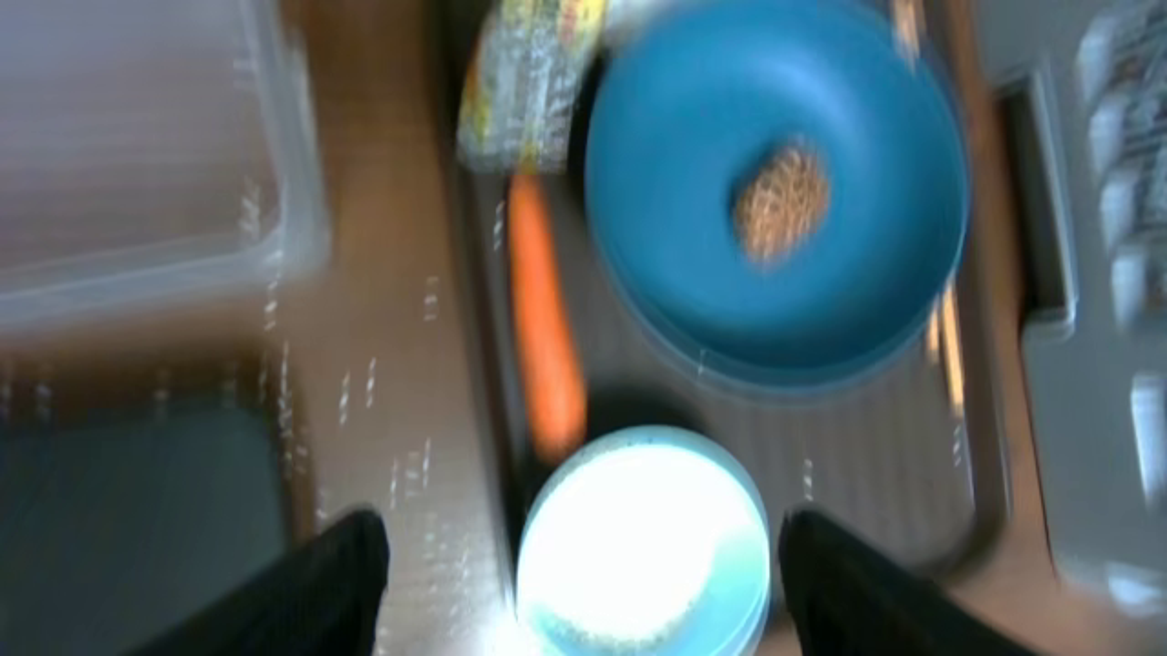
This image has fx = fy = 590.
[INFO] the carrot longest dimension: 14 cm
